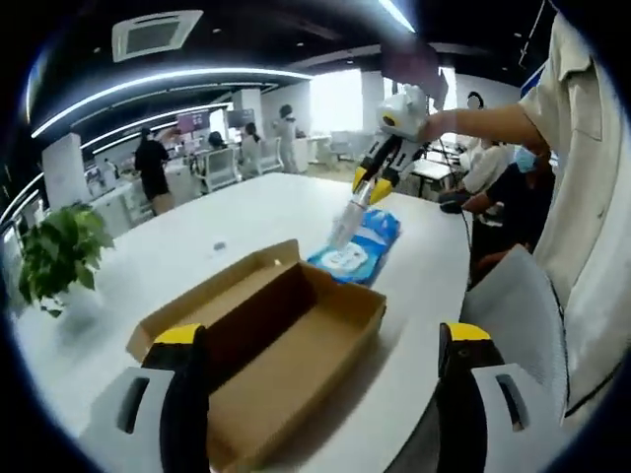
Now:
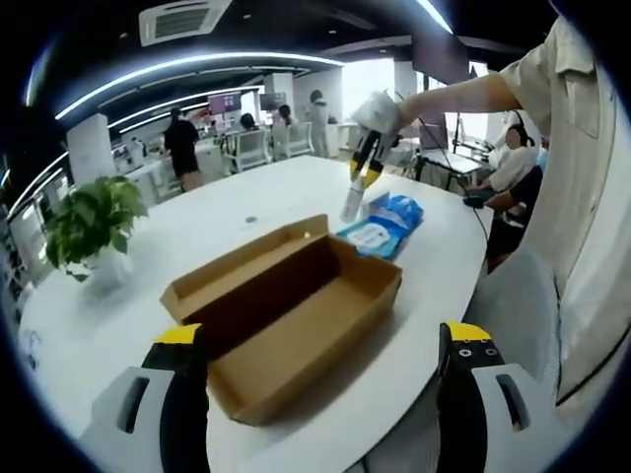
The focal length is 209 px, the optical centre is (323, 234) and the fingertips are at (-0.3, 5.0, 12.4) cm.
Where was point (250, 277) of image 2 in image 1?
[221, 314]
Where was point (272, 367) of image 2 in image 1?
[257, 413]
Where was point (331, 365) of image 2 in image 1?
[320, 407]
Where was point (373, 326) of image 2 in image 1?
[360, 359]
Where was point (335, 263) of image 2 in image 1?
[310, 291]
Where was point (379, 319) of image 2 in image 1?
[366, 351]
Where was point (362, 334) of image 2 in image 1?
[350, 369]
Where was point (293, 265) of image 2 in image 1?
[265, 298]
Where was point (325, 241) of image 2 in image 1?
[298, 270]
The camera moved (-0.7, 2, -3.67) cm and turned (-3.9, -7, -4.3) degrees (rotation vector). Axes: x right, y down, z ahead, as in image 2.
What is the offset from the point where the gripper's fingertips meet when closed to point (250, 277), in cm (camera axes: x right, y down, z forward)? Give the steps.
In image 1: (221, 314)
Lens distortion: too large to triangulate
Estimated depth ≈ 28.7 cm
Right of the camera ≈ -10.6 cm
Down from the camera ≈ 6.2 cm
Offset = (right, down, depth) − fingertips = (-10.6, 6.2, 28.7) − (-0.3, 5.0, 12.4) = (-10.3, 1.2, 16.3) cm
Would closing now pinch that exact spot? no
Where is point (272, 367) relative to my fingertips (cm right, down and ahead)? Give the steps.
In image 1: (257, 413)
Lens distortion: too large to triangulate
Estimated depth ≈ 25.0 cm
Right of the camera ≈ -7.3 cm
Down from the camera ≈ 19.0 cm
Offset = (right, down, depth) − fingertips = (-7.3, 19.0, 25.0) − (-0.3, 5.0, 12.4) = (-7.0, 14.0, 12.6) cm
Would closing now pinch that exact spot? no
